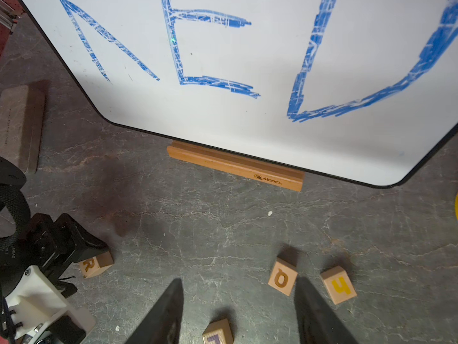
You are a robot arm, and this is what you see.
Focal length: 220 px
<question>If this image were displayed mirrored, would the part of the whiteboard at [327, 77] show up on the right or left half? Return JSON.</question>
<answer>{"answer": "left"}</answer>
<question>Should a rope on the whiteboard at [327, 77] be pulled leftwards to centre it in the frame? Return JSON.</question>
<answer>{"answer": "yes"}</answer>
